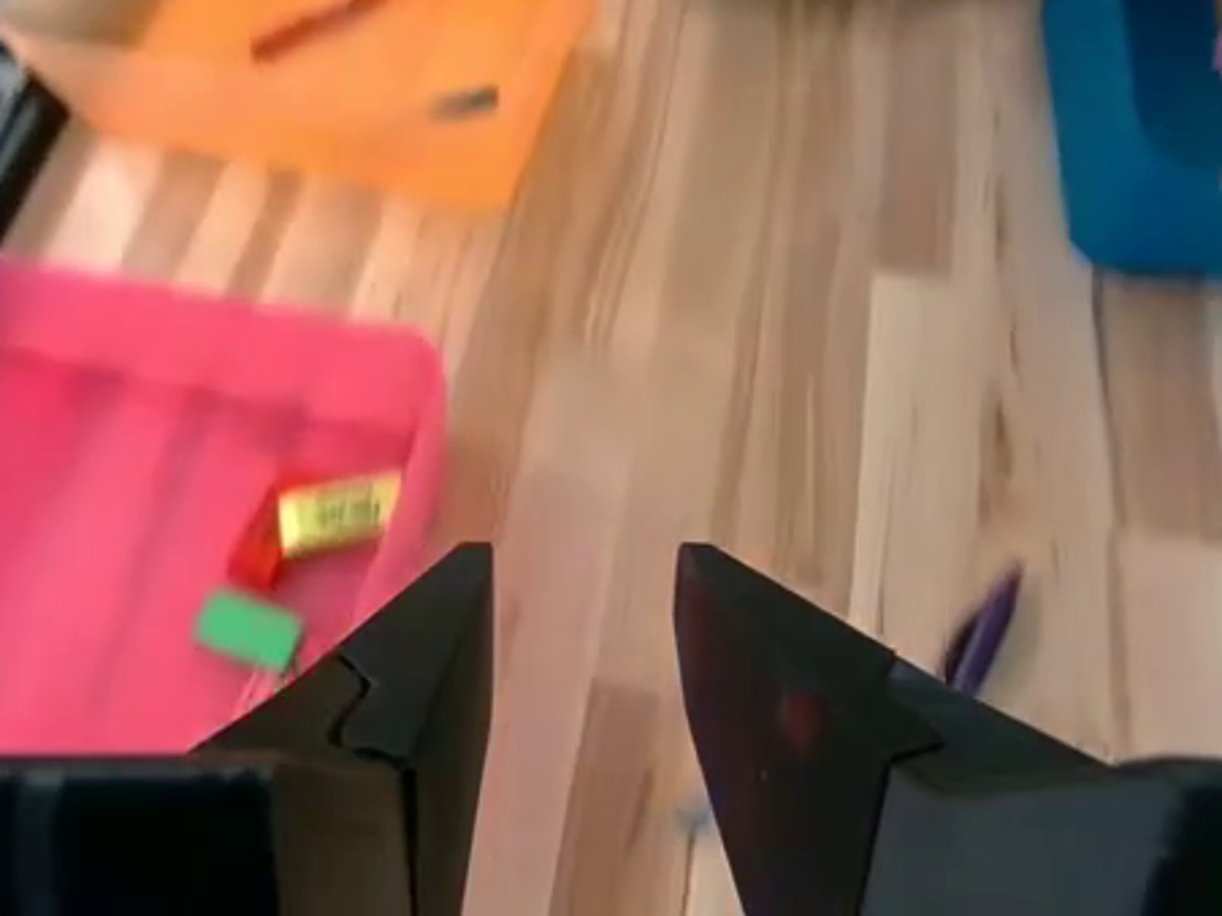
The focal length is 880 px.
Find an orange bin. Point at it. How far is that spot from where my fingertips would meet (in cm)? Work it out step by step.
Where the fingertips would meet: at (599, 590), depth ≈ 11.0 cm
Orange bin: at (136, 20), depth ≈ 48.6 cm
Ahead = object depth − fingertip depth = 48.6 − 11.0 = 37.6 cm
Right of the fingertips ≈ -22.3 cm
Down from the fingertips ≈ -25.1 cm
Distance = √(ahead² + right² + down²) = √(37.6² + (-22.3)² + (-25.1)²) = 50.4 cm
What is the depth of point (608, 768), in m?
0.309
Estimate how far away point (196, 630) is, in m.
0.339
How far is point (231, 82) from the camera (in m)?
0.397
